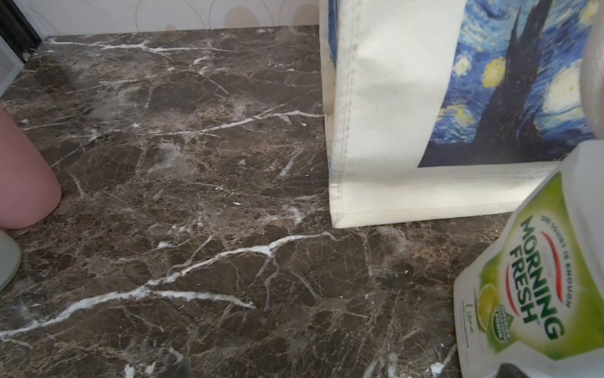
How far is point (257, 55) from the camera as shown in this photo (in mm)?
449

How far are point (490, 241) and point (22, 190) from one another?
396 mm

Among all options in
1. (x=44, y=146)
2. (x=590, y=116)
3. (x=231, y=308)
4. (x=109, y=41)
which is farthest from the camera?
(x=109, y=41)

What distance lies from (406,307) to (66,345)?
249 millimetres

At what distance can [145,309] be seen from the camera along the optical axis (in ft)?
0.798

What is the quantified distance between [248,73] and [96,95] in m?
0.183

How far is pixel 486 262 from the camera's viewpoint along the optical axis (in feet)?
0.576

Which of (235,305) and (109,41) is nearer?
(235,305)

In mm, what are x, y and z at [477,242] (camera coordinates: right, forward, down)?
(158, 250, 45)

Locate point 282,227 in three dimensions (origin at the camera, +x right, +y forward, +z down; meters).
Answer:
(-0.016, 0.276, 0.034)

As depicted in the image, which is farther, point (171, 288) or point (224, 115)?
point (224, 115)

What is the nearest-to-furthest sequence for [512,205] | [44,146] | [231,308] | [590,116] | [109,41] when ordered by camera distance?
[590,116], [231,308], [512,205], [44,146], [109,41]

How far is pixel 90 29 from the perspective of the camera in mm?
539

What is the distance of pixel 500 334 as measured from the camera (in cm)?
14.8

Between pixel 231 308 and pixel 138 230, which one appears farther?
pixel 138 230

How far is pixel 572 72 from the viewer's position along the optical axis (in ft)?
0.516

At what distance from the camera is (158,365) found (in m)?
0.218

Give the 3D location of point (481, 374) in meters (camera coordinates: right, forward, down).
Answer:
(0.109, 0.163, 0.105)

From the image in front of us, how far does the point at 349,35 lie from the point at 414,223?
180 mm

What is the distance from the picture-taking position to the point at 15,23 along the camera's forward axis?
1.681ft

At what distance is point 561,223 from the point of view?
11.4cm

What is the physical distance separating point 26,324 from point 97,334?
55 mm

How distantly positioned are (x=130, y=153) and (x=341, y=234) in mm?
239
